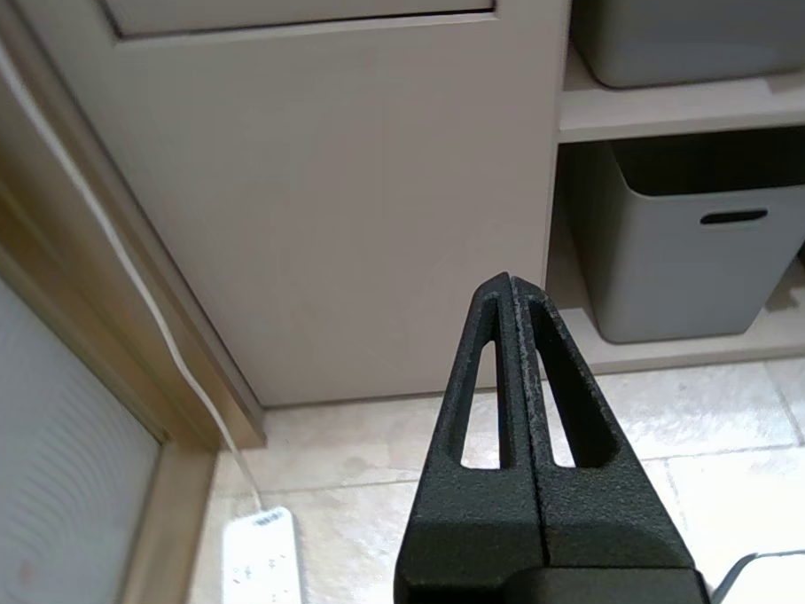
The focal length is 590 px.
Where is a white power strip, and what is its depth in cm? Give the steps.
Location: (261, 553)
Opposite edges: (222, 562), (298, 562)
Span in the image = 298 − 222 = 76 px
True span ≈ 9.9 cm
Depth = focal length × true span ÷ span in the image = 590 × 9.9 ÷ 76 = 76.9 cm
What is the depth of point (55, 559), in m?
0.563
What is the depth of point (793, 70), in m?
0.604
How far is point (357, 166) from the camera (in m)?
0.561
